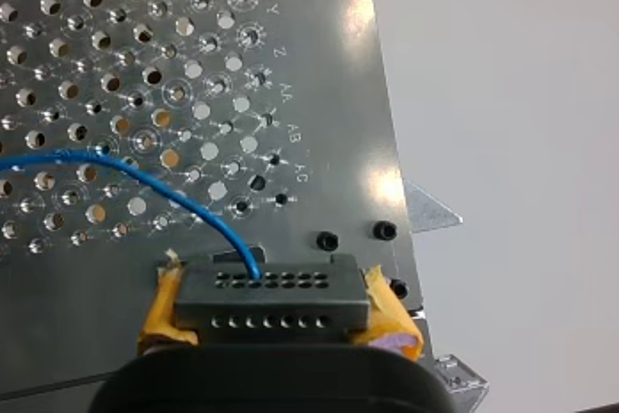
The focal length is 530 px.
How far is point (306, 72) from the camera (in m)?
0.262
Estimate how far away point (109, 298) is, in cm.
26.3
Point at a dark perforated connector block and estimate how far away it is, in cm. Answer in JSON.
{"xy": [305, 305], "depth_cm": 10.9}
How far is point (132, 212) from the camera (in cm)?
26.1
